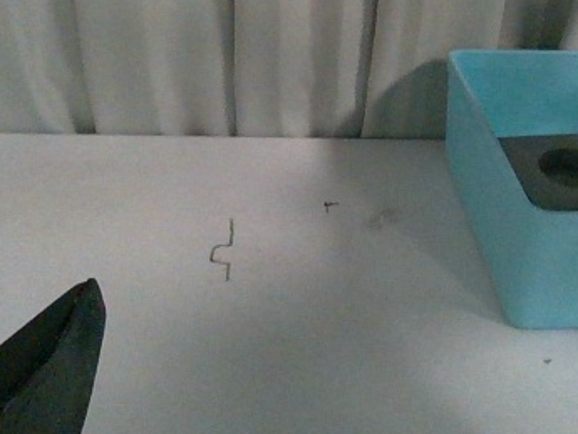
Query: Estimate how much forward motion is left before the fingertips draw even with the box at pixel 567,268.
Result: 9 in.
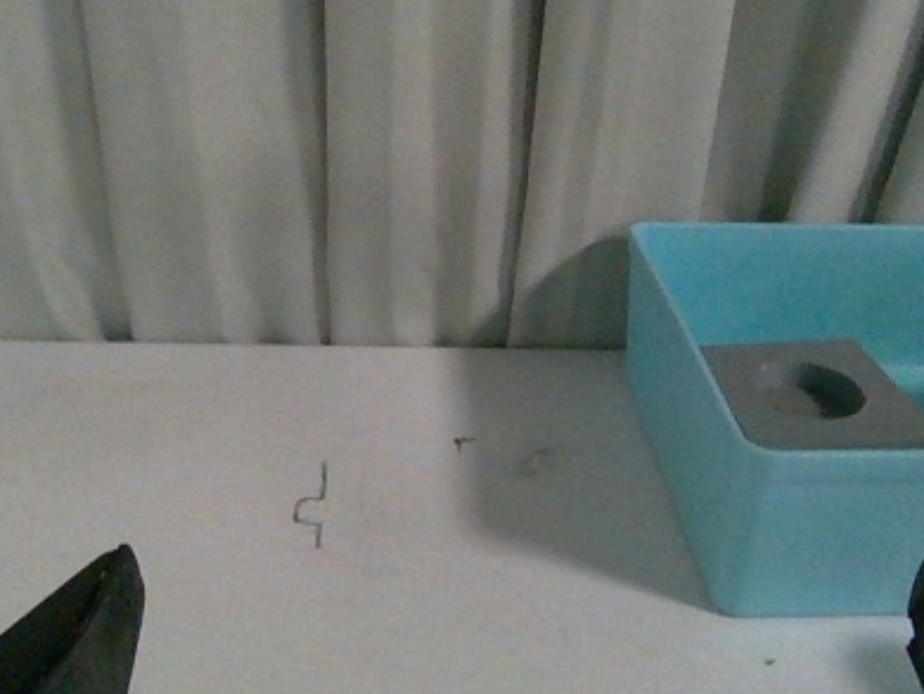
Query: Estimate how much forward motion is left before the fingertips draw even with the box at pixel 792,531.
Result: 9 in.
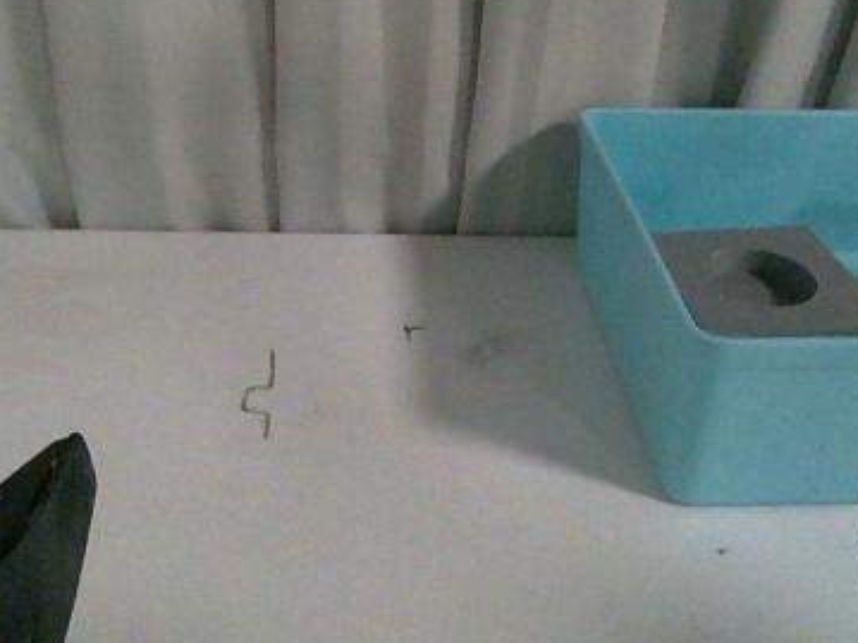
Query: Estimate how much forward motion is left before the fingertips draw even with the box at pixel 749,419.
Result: 9 in.
